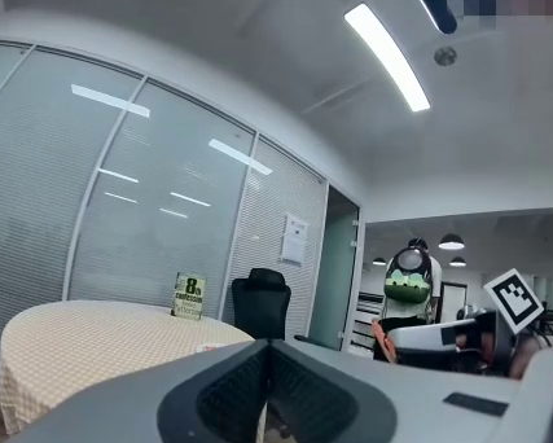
How far does the small green sign at (187,297) sit from the spot at pixel (102,115)? Answer in metres. Answer: 1.35 m
what is distance between the spot at pixel (277,161) and the spot at pixel (412,349)
Answer in metres. Answer: 1.95 m
what depth is the small green sign at (187,297) at
Answer in metres. Answer: 0.95 m
